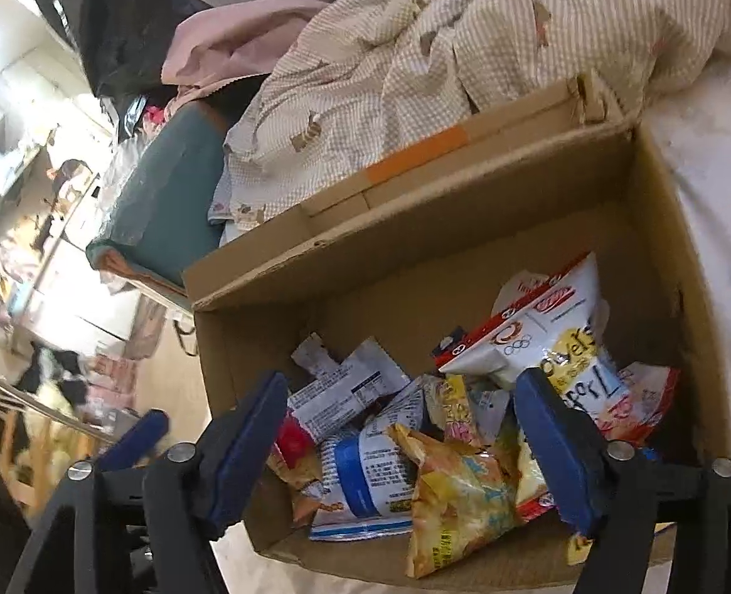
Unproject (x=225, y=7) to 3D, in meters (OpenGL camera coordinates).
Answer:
(-0.382, 0.728, -0.738)

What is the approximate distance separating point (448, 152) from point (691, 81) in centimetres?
25.1

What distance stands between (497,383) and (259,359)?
180 mm

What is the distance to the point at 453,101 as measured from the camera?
0.379m

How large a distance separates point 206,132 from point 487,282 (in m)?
0.745

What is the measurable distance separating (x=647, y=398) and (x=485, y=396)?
0.085 meters

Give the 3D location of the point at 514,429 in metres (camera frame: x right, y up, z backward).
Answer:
(0.074, -0.068, -0.177)

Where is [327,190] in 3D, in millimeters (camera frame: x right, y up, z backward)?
(-39, 105, -376)

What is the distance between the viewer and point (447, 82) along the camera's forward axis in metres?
0.376

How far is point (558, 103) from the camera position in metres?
0.257

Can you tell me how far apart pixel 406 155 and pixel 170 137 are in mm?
568

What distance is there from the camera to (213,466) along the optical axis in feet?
0.248

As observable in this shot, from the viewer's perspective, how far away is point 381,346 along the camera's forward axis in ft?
0.934

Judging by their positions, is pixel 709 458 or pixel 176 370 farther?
pixel 176 370

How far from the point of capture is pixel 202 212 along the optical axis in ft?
2.187

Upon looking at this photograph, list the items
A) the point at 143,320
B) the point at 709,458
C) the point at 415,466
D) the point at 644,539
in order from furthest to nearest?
1. the point at 143,320
2. the point at 415,466
3. the point at 709,458
4. the point at 644,539

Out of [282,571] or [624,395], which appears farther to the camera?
[282,571]

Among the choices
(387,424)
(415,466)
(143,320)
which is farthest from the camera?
(143,320)

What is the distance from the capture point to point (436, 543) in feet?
0.549

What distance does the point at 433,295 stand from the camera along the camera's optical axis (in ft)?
0.865

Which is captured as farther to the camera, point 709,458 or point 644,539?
point 709,458

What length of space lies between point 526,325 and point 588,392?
44 millimetres

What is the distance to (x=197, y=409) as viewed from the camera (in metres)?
1.409
